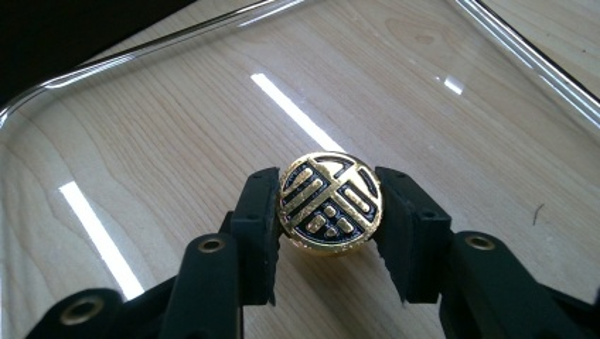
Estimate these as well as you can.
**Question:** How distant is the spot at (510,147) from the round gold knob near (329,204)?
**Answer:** 95 mm.

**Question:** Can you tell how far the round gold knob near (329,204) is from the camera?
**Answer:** 91 mm.

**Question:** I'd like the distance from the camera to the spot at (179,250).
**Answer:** 122 mm.

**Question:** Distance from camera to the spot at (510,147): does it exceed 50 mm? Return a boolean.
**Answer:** True

